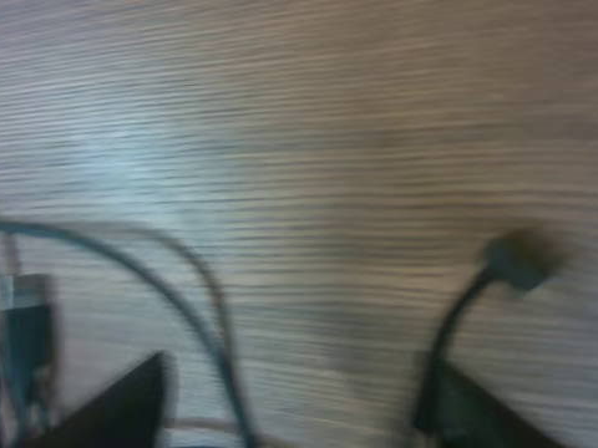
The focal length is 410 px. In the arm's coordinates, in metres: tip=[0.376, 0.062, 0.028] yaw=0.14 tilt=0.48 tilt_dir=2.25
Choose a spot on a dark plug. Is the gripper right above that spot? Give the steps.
Dark plug: at (518, 260)
Going straight down, the gripper lands at: (329, 328)
Error right in the picture ~ 0.055 m
Error up in the picture ~ 0.025 m
Picture right, in the arm's axes = (cos(yaw), sin(yaw)) = (cos(0.14), sin(0.14)) = (0.990, 0.140)
Picture up, in the arm's axes = (-sin(yaw), cos(yaw)) = (-0.140, 0.990)
Move = error right * picture right + error up * picture up = 0.055 * (0.990, 0.140) + 0.025 * (-0.140, 0.990) = (0.051, 0.032) m
Target = tip + move = (0.376, 0.062) + (0.051, 0.032) = (0.427, 0.094) m
Length of the move = sqrt(0.051**2 + 0.032**2) = 0.060 m
Lined up (within 0.02 m)? 0.060 >= 0.02, so no
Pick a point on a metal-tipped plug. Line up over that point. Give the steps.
Metal-tipped plug: at (20, 305)
Going straight down, the gripper lands at: (329, 328)
Error right in the picture ~ -0.133 m
Error up in the picture ~ -0.003 m
Picture right, in the arm's axes = (cos(yaw), sin(yaw)) = (cos(0.14), sin(0.14)) = (0.990, 0.140)
Picture up, in the arm's axes = (-sin(yaw), cos(yaw)) = (-0.140, 0.990)
Move = error right * picture right + error up * picture up = -0.133 * (0.990, 0.140) + (-0.003) * (-0.140, 0.990) = (-0.131, -0.022) m
Target = tip + move = (0.376, 0.062) + (-0.131, -0.022) = (0.245, 0.040) m
Length of the move = sqrt((-0.131)**2 + (-0.022)**2) = 0.133 m
Lined up before the move (within 0.02 m)? 0.133 >= 0.02, so no
